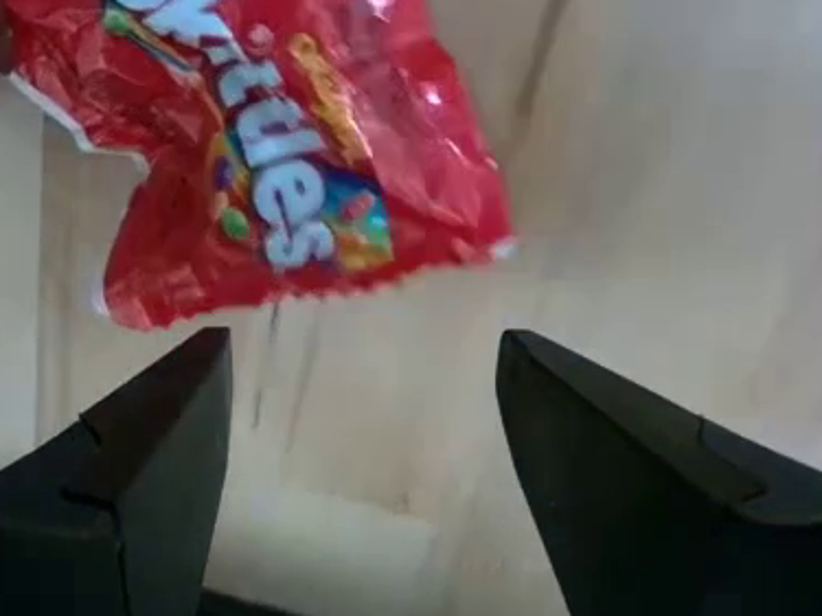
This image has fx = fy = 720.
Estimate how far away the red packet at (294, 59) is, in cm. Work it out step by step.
Actual span ≈ 6.0 cm
Endpoints: (47, 102), (433, 35)
Apparent span = sqrt((433 - 47)^2 + (102 - 35)^2) = 392 px
Depth = focal length * actual span / apparent span = 720 * 6.0 / 392 = 11.0 cm
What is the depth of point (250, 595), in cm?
16.5
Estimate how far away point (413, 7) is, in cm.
10.5
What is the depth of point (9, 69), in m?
0.11
